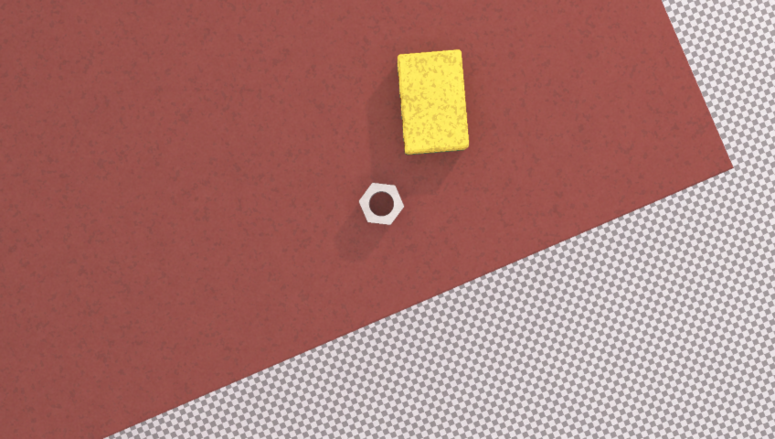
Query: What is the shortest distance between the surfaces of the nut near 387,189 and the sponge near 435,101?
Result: 3.4 centimetres
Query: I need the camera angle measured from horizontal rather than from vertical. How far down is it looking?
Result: 90 degrees
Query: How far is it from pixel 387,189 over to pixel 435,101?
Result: 9.6 centimetres
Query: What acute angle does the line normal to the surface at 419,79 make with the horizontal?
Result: 90 degrees
